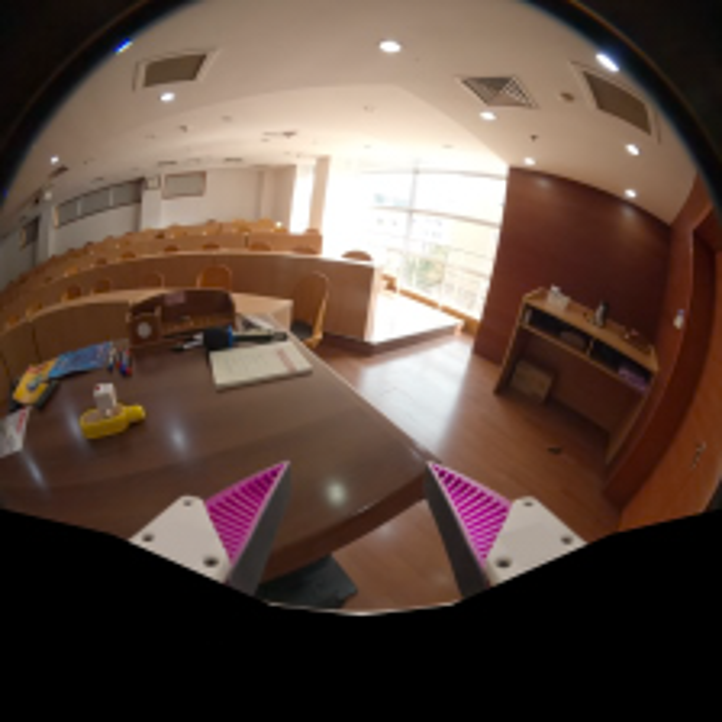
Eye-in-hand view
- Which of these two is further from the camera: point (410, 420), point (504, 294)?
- Point (504, 294)
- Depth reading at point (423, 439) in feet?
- About 6.6 feet
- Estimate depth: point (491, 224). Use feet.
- About 11.4 feet
